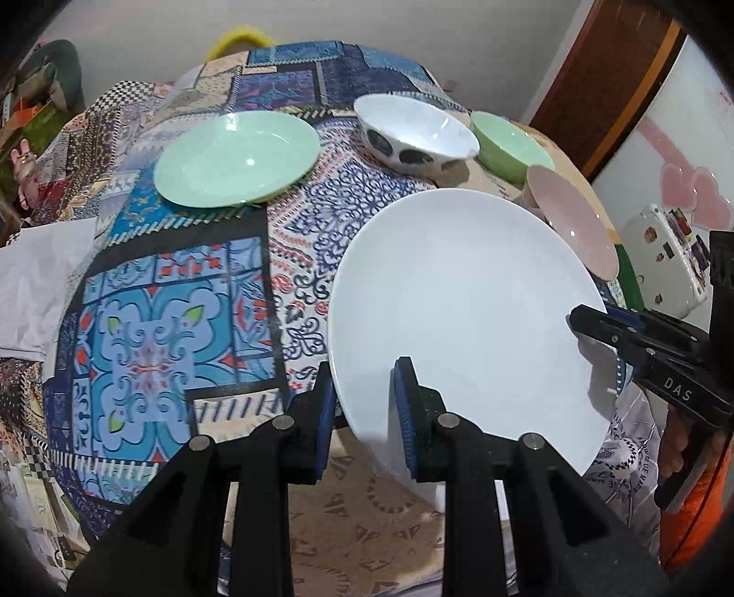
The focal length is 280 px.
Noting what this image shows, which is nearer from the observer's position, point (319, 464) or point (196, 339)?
point (319, 464)

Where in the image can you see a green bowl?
(509, 147)

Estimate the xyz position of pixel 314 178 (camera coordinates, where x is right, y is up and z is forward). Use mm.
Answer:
(-51, 115, 255)

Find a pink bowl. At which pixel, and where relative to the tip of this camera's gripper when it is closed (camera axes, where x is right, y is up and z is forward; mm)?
(573, 220), offset (263, 132, 151)

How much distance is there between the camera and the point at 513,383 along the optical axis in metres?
0.14

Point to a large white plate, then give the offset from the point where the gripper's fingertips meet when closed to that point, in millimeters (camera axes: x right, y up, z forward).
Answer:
(464, 299), offset (55, 33, 24)

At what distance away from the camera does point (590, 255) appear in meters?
0.26

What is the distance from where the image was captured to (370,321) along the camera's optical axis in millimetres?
129

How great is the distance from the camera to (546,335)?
15.7cm

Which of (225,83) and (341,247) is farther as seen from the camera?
(225,83)

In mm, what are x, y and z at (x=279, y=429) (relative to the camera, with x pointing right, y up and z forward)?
(-26, -38, 72)

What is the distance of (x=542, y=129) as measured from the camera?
1615mm

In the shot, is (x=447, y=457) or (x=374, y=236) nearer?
(x=447, y=457)

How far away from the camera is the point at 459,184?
0.28 m

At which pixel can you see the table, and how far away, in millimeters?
(183, 299), 176 millimeters

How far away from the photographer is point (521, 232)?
6.83 inches

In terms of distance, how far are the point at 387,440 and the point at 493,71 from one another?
2.20 m

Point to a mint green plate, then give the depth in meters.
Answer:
(236,158), 0.257 meters

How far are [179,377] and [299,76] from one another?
2.226 ft

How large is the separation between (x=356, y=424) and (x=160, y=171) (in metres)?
0.30

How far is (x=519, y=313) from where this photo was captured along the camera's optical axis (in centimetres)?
16.0
